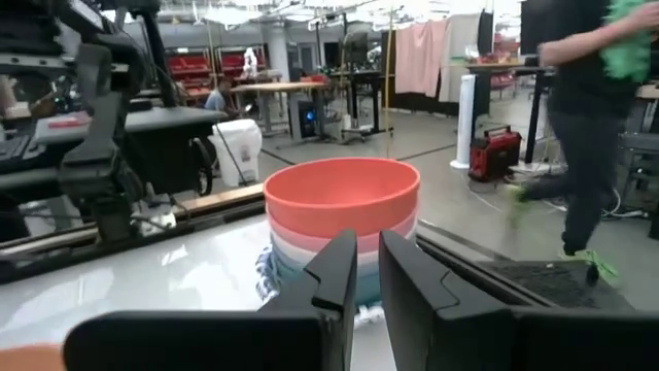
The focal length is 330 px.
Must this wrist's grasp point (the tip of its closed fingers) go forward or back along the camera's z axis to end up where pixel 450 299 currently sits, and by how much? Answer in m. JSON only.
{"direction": "back", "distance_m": 0.047}

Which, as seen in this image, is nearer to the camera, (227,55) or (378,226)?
(378,226)

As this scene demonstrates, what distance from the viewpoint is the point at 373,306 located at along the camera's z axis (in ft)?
1.037

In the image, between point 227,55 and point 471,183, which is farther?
point 227,55

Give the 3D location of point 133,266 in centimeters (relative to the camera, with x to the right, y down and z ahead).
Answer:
(-29.9, 12.0, 49.1)

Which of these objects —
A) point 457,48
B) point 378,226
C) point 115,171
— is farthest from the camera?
point 457,48

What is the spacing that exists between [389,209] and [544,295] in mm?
689

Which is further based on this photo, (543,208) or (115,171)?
(543,208)

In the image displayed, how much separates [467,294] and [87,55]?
448 millimetres

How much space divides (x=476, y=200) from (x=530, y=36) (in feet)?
4.244

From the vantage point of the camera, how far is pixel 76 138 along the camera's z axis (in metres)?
0.566

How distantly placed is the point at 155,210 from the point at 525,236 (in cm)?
203.5

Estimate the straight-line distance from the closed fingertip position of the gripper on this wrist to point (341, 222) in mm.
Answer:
170

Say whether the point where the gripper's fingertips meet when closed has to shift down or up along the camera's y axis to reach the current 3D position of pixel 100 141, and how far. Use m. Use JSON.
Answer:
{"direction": "up", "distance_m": 0.082}

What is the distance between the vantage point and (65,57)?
35.5cm

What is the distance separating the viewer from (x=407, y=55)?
4.471 meters

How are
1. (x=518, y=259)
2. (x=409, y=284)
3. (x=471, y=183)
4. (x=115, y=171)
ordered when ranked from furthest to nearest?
1. (x=471, y=183)
2. (x=518, y=259)
3. (x=115, y=171)
4. (x=409, y=284)

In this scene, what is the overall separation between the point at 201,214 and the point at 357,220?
45.0cm

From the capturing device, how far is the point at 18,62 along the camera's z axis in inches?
12.97

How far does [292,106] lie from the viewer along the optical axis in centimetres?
385.4

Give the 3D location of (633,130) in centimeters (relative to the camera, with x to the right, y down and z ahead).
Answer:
(188.1, -34.7, 206.6)

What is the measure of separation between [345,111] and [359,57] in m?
0.662

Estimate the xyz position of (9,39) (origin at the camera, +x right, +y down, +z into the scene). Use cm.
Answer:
(-31.9, -14.3, 32.5)

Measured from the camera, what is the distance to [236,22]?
4.172 m

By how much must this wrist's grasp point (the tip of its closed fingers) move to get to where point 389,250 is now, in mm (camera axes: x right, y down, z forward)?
(4, -2, -22)

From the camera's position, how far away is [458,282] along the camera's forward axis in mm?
68

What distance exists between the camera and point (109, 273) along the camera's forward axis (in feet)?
1.566
